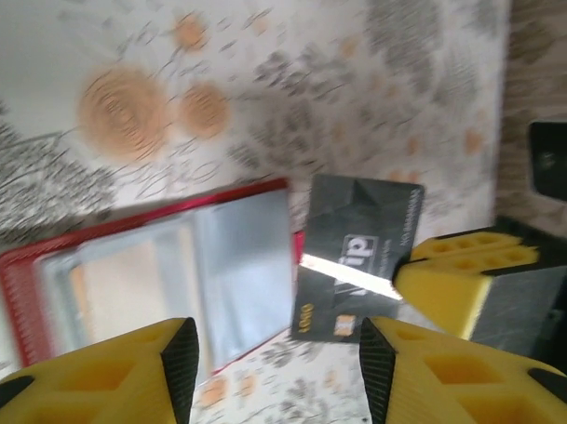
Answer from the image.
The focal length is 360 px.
1. What's the approach-axis offset to the black card at pixel column 363, row 219 from the fingertips?
~7.7 centimetres
2. Test item: indicate whether the black card at pixel column 363, row 219 is located left or right of the gripper.
right
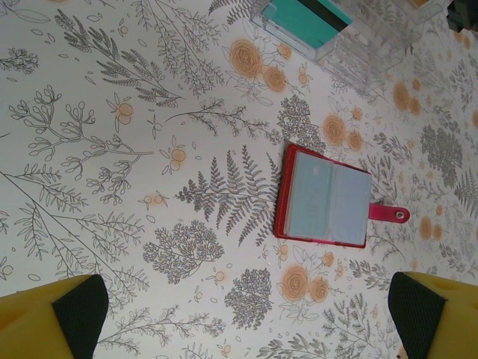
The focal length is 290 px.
3. What's the approach-axis offset to the card holder at pixel column 324, row 207 from the fingertips?
~22.7 centimetres
4. Test item: indicate whether the red cover at pixel column 397, row 215 is located left or right of the gripper.
right
